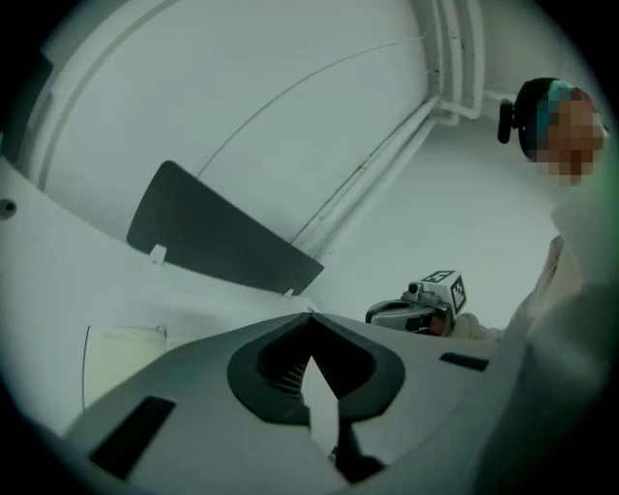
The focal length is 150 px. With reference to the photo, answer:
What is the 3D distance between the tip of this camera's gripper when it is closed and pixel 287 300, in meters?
0.696

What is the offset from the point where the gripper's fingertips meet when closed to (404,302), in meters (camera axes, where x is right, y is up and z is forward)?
(0.169, -0.053, 0.123)

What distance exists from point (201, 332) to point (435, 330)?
1.569 feet

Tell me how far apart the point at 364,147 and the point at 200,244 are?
0.876m

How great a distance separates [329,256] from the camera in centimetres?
85.8

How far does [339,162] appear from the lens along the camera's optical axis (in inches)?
25.95

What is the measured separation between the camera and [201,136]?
0.295m

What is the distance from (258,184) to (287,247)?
0.265m

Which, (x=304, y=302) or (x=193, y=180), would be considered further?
(x=304, y=302)

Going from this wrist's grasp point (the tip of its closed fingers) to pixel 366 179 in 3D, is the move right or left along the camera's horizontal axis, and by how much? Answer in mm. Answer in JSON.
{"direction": "right", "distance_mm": 289}

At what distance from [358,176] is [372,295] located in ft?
2.326

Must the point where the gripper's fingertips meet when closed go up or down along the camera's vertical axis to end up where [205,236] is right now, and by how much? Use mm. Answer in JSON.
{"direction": "up", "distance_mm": 77}

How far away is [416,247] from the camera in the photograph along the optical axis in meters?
0.832

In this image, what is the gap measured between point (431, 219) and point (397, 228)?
0.267 metres

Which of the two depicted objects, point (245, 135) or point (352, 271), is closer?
point (245, 135)

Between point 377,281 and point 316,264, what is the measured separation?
42.4 cm

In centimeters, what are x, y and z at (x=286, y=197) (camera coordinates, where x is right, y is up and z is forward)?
(-9.6, 20.1, 59.9)

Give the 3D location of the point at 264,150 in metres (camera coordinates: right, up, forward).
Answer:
(-0.151, 0.320, 0.431)

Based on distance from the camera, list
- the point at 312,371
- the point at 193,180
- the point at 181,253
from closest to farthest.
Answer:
the point at 193,180 → the point at 181,253 → the point at 312,371

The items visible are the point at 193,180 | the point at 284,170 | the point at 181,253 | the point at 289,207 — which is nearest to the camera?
the point at 193,180

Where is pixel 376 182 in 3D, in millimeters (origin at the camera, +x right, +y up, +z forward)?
(458, 428, 897)

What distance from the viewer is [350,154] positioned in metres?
0.663

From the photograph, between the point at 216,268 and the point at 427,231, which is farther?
the point at 427,231

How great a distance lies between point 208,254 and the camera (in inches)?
15.23

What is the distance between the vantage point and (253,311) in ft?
1.580

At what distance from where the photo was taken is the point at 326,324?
87mm

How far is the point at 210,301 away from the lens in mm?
368
